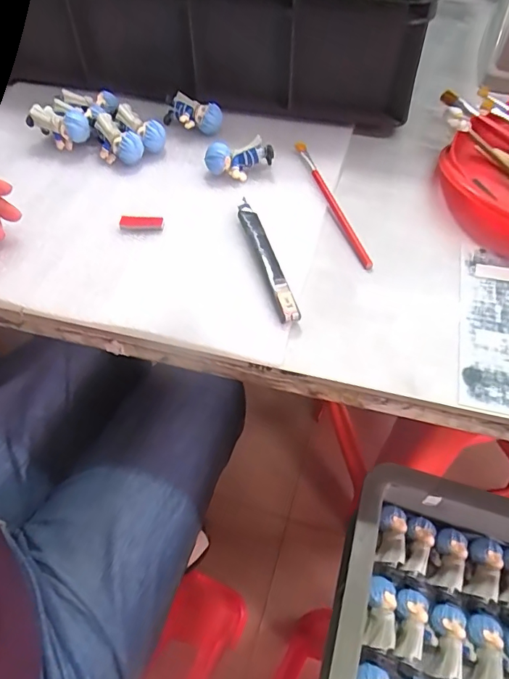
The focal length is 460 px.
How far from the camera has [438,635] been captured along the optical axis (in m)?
0.384

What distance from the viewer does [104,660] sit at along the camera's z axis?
35.9 cm

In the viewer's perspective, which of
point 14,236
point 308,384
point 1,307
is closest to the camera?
point 308,384

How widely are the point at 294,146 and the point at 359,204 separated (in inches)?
3.57

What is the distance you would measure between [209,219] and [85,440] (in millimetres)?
325

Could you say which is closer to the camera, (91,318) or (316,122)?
(91,318)

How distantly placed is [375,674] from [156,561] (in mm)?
195

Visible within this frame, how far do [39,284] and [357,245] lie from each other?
0.829 ft

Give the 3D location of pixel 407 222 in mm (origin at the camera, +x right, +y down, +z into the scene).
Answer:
(133, -101, 401)

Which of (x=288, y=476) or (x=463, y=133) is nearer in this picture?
(x=463, y=133)

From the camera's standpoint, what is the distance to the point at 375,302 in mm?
354

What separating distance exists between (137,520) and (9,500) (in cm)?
14.2

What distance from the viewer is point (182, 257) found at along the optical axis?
38.6 cm

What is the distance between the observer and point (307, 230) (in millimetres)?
398

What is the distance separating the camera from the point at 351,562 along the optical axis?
15.17 inches

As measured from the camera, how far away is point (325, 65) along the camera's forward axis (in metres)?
0.465

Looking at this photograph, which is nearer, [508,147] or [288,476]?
[508,147]

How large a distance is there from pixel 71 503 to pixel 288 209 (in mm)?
329

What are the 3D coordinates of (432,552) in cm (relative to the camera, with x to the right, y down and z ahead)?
(16.2, 19.3, 42.2)

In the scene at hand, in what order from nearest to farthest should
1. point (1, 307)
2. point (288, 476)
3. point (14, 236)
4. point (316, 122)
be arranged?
point (1, 307), point (14, 236), point (316, 122), point (288, 476)

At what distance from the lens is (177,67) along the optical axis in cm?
47.8

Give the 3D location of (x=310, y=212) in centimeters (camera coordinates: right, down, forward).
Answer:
(4.9, -11.2, 40.8)

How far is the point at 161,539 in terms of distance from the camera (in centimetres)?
40.6
